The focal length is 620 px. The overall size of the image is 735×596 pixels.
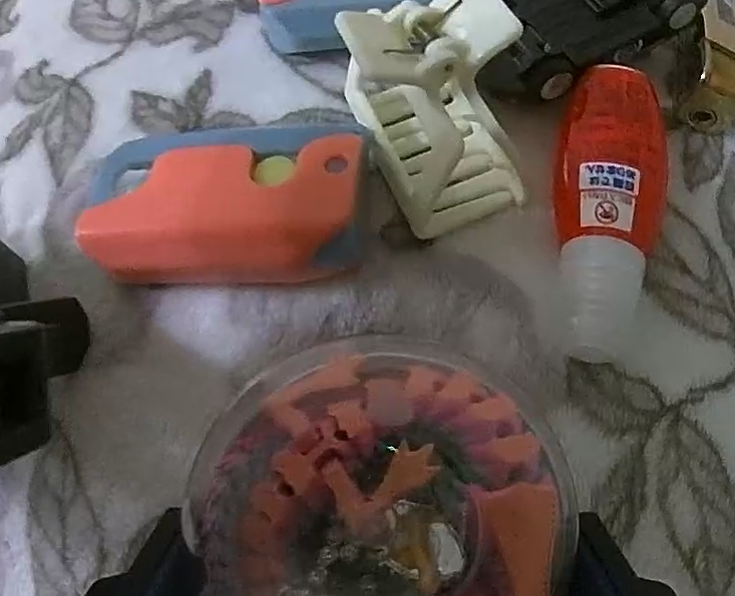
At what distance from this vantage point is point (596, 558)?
0.090 m

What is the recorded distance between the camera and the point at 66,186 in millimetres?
172

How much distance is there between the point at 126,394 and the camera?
0.142 metres

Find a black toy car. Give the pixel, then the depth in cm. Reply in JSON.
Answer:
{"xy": [606, 0], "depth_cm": 14.2}

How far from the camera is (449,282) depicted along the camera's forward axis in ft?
0.470

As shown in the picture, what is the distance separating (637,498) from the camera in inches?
4.64

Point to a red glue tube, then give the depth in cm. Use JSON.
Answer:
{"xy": [606, 190], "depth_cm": 12.7}

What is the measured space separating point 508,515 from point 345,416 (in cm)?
3.3

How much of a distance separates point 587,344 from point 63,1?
0.786 feet

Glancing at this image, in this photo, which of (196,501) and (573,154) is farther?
(573,154)

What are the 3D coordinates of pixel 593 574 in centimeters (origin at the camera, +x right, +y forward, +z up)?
(3.6, 8.7, -4.4)

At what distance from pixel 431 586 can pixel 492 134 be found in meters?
0.087

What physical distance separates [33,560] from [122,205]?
9.0cm

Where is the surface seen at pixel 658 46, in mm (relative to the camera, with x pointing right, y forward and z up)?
(88, 163, 79)

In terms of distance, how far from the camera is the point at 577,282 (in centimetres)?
12.5

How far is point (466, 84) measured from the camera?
12.2 centimetres

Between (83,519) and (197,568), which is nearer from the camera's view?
(197,568)

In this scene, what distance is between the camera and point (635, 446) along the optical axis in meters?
0.122

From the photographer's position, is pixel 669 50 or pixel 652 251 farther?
pixel 669 50
